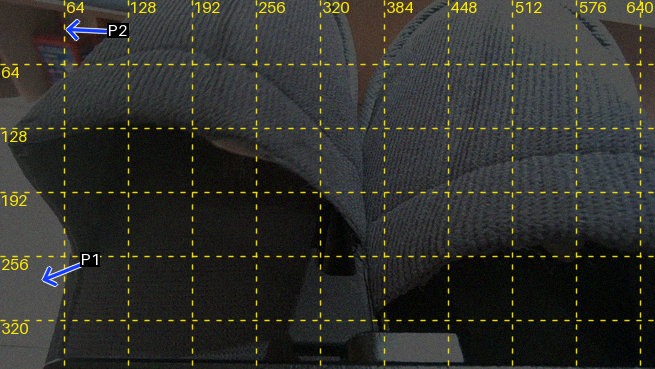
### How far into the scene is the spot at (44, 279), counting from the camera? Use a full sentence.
From the viewpoint of this photo, the spot at (44, 279) is 761mm away.

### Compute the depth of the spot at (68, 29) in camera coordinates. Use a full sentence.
The camera is separated from the spot at (68, 29) by 1162mm.

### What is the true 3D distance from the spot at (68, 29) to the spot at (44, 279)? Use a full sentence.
Going straight from the spot at (68, 29) to the spot at (44, 279) covers 906mm.

